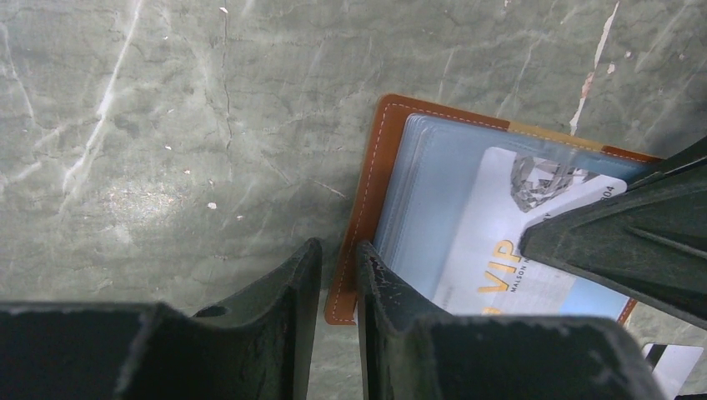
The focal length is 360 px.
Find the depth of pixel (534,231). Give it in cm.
Approximately 14.5 cm.

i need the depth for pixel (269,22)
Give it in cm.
Approximately 12.0 cm.

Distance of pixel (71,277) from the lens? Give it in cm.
Approximately 13.5 cm.

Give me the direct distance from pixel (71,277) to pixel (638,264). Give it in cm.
Approximately 21.3 cm.

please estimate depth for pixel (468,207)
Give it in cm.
Approximately 14.9 cm.

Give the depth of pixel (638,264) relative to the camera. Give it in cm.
Approximately 13.2 cm.

